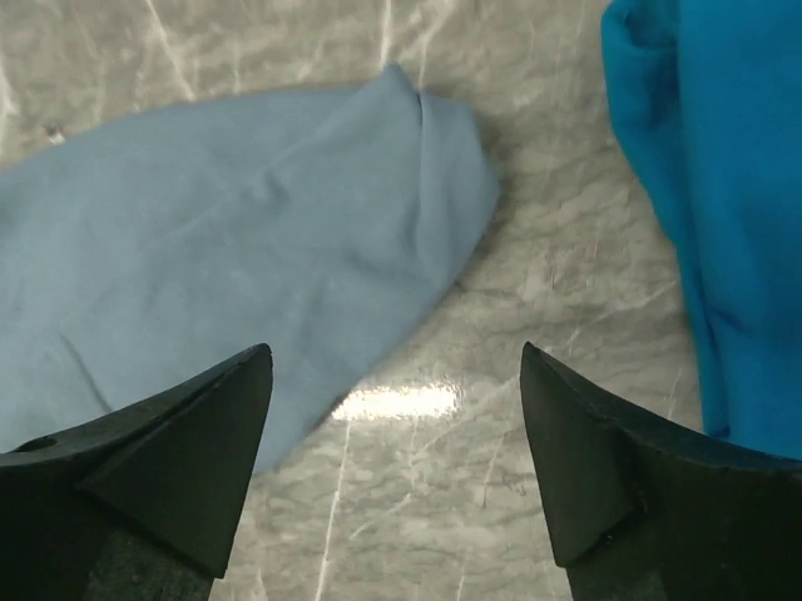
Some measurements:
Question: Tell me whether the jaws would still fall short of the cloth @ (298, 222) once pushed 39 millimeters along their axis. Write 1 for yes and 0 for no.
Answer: 1

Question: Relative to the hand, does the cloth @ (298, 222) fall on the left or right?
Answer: Left

